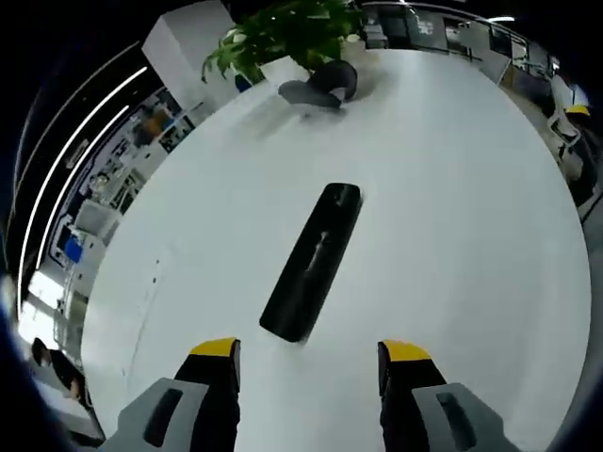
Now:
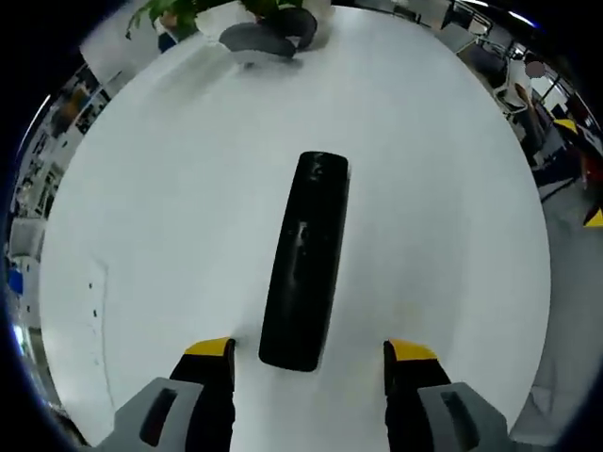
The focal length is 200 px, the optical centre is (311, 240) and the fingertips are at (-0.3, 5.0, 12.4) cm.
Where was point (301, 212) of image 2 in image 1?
[317, 224]
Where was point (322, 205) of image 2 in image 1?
[334, 219]
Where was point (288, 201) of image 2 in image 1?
[308, 219]
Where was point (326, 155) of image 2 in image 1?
[344, 184]
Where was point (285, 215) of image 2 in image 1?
[303, 230]
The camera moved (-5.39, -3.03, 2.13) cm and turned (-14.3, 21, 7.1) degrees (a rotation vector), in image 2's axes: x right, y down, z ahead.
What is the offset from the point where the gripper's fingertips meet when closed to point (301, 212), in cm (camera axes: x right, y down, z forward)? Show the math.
In image 1: (317, 224)
Lens distortion: small
With the camera's turn undone = (317, 224) rotated by (14.3, -21, -7.1) degrees = (233, 173)
Parallax in x = 233 − 301 = -68 px
Pixels from centre = 233 − 311 = -78 px
Depth = (focal length × move right − pixels from centre × move ahead) ÷ parallax = (200 × (-5.39) − (-78) × 2.13) ÷ (-68) = (-1078 − (-166.14)) ÷ (-68) = -911.86 ÷ (-68) = 13.4 cm
Right of the camera = (x − centre x) × depth ÷ focal length = (301 − 311) × 13.4 ÷ 200 = -0.7 cm
Down from the camera = (y − centre y) × depth ÷ focal length = (212 − 240) × 13.4 ÷ 200 = -1.9 cm
From the fingertips = (right, down, depth) − fingertips = (-0.7, -1.9, 13.4) − (-0.3, 5.0, 12.4) = (-0.4, -6.9, 1.0) cm
Between the fingers? no
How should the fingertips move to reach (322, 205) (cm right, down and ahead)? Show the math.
In image 1: (334, 219)
Lens distortion: small
With the camera's turn undone = (334, 219) rotated by (14.3, -21, -7.1) degrees = (252, 166)
Parallax in x = 252 − 322 = -70 px
Pixels from centre = 252 − 311 = -59 px
Depth = (focal length × move right − pixels from centre × move ahead) ÷ parallax = (200 × (-5.39) − (-59) × 2.13) ÷ (-70) = (-1078 − (-125.67)) ÷ (-70) = -952.33 ÷ (-70) = 13.6 cm
Right of the camera = (x − centre x) × depth ÷ focal length = (322 − 311) × 13.6 ÷ 200 = 0.7 cm
Down from the camera = (y − centre y) × depth ÷ focal length = (205 − 240) × 13.6 ÷ 200 = -2.4 cm
From the fingertips = (right, down, depth) − fingertips = (0.7, -2.4, 13.6) − (-0.3, 5.0, 12.4) = (1.0, -7.4, 1.2) cm
Between the fingers? no
